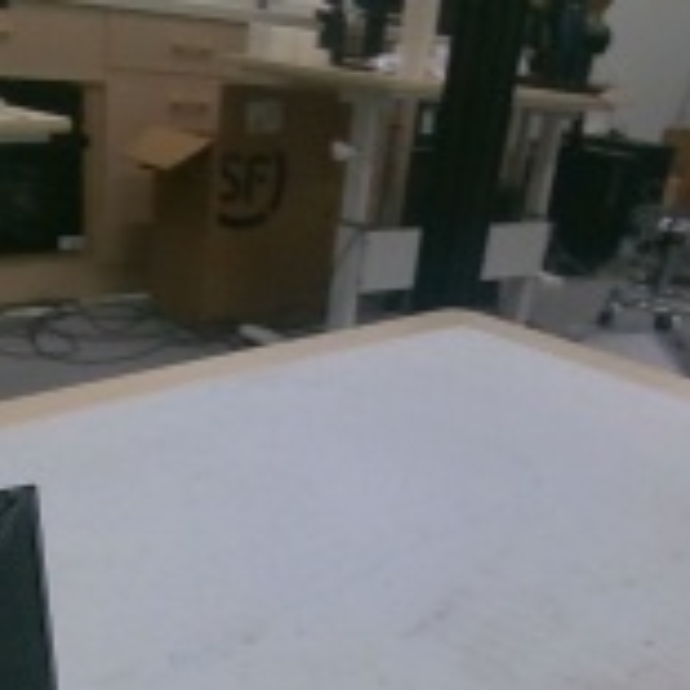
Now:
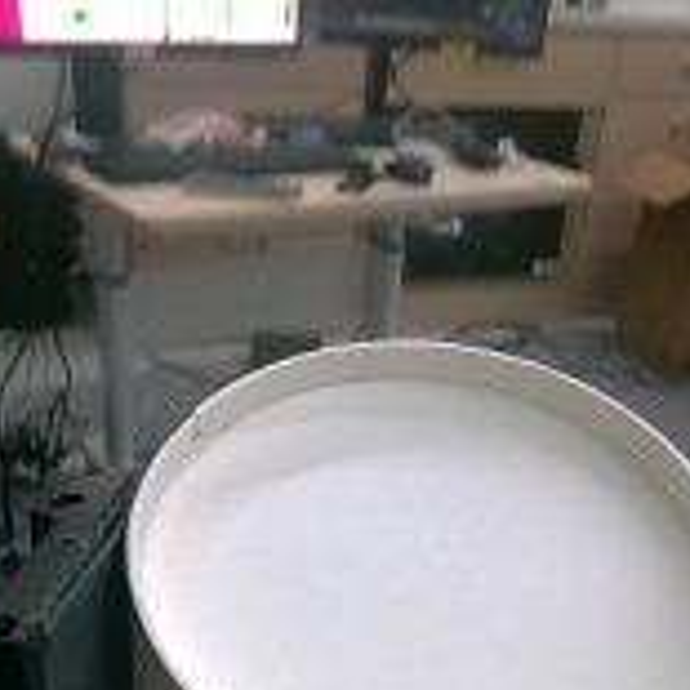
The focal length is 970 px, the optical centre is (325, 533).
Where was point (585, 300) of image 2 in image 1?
[118, 275]
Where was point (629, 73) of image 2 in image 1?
[122, 50]
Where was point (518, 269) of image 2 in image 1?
[45, 246]
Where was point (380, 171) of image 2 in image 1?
out of view
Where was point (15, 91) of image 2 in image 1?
out of view
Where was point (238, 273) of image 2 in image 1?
out of view
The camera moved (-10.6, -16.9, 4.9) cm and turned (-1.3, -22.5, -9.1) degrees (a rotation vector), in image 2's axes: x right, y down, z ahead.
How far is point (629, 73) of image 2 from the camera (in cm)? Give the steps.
Same point in image 1: (122, 50)
Lens distortion: small
With the camera's turn undone = (122, 50) rotated by (1.3, 22.5, 9.1) degrees = (590, 21)
Disparity in y = 21 − 73 = -52 px
Pixels from centre = 21 − 533 = -512 px
Depth = (focal length × move down − pixels from centre × move ahead) ÷ disparity = (970 × (-16.9) − (-512) × 4.9) ÷ (-52) = (-16393 − (-2508.8)) ÷ (-52) = -13884.2 ÷ (-52) = 267.0 cm
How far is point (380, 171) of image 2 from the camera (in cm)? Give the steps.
Same point in image 1: out of view, so can't triangulate
Depth by eye ≈ 153.5 cm
